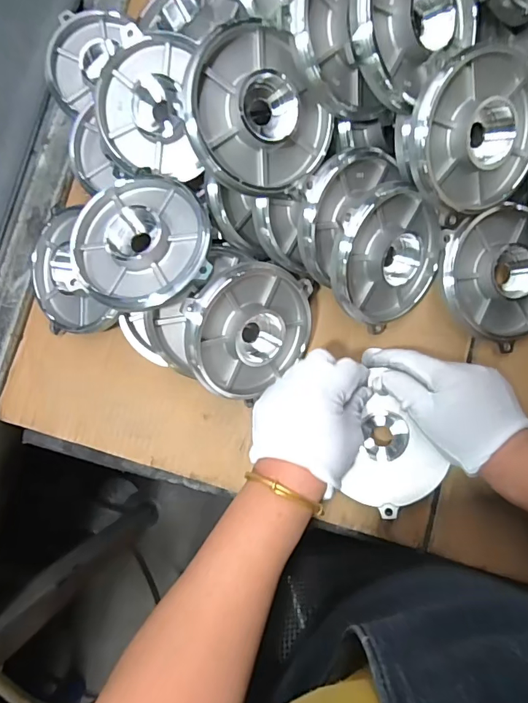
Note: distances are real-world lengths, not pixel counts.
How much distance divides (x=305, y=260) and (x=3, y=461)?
1.167 ft

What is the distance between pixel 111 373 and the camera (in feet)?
1.391

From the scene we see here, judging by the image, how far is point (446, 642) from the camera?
18.5 cm

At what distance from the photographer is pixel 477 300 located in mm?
379

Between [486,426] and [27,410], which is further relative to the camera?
[27,410]

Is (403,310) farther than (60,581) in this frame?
No

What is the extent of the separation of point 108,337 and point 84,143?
0.181 meters

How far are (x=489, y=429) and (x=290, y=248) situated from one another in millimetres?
206

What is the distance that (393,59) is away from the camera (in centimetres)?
31.2

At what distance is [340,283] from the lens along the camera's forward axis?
34.2 cm

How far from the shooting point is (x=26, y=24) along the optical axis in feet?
1.709

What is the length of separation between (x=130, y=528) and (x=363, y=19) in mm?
1082

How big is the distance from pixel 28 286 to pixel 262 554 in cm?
32.4

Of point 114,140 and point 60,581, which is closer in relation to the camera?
point 114,140

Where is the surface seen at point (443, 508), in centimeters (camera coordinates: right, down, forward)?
(15.5, 13.6, 39.0)

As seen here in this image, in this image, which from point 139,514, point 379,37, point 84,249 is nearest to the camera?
point 379,37

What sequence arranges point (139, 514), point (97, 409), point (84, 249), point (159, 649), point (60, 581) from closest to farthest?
point (159, 649), point (84, 249), point (97, 409), point (60, 581), point (139, 514)

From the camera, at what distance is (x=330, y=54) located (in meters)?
0.320

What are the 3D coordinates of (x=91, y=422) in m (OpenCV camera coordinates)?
(-0.160, 0.066, 0.420)

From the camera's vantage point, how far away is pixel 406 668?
174 mm

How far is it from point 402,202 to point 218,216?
14.9 centimetres

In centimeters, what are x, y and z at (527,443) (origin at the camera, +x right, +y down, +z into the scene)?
(18.6, 6.5, 32.0)

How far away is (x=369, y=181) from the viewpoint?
371 millimetres
